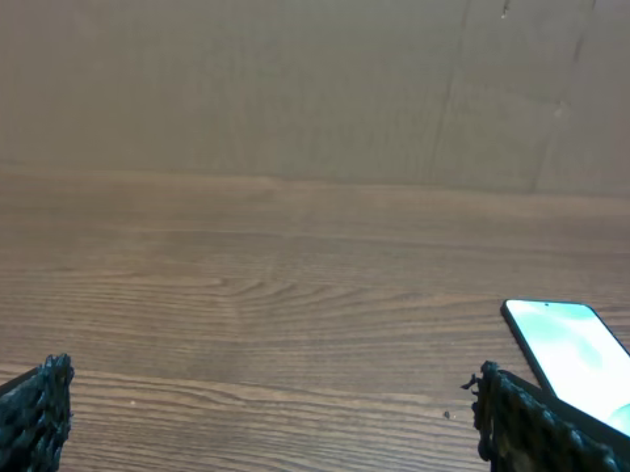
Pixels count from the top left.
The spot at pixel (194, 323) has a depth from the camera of 0.35 metres.
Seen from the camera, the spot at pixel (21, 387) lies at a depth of 0.08 metres.
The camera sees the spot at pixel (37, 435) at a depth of 0.08 metres.
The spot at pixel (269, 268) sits 0.42 metres from the camera.
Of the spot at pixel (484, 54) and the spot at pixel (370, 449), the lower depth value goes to the spot at pixel (370, 449).
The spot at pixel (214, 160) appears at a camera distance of 0.61 metres.
